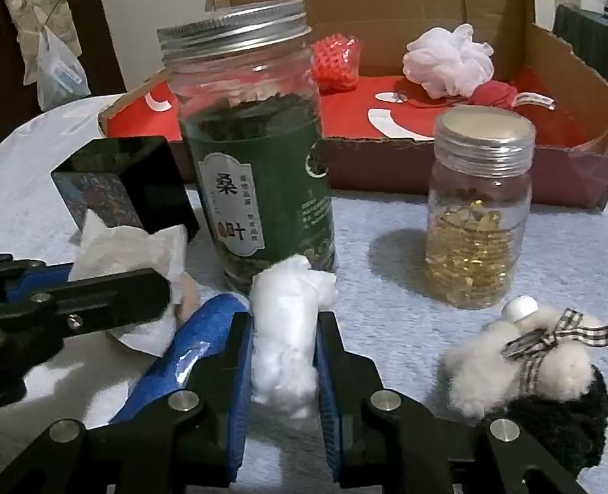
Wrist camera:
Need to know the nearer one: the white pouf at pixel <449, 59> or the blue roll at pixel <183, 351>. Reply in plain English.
In the comparison between the white pouf at pixel <449, 59> and the blue roll at pixel <183, 351>, the closer to the camera is the blue roll.
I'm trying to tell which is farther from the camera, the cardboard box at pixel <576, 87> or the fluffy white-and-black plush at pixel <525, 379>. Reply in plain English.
When the cardboard box at pixel <576, 87> and the fluffy white-and-black plush at pixel <525, 379> are compared by camera distance, the farther is the cardboard box.
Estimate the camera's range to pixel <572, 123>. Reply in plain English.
The estimated depth of pixel <572, 123> from the camera is 22.4 cm.
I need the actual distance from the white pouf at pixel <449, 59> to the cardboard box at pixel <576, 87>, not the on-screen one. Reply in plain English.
Going straight from the white pouf at pixel <449, 59> to the cardboard box at pixel <576, 87> covers 13.2 cm.
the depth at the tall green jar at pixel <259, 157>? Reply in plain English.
The tall green jar at pixel <259, 157> is at a depth of 13.2 cm.
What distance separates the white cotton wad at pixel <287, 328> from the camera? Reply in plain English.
The white cotton wad at pixel <287, 328> sits 10.6 cm from the camera.
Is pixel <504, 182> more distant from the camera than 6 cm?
Yes
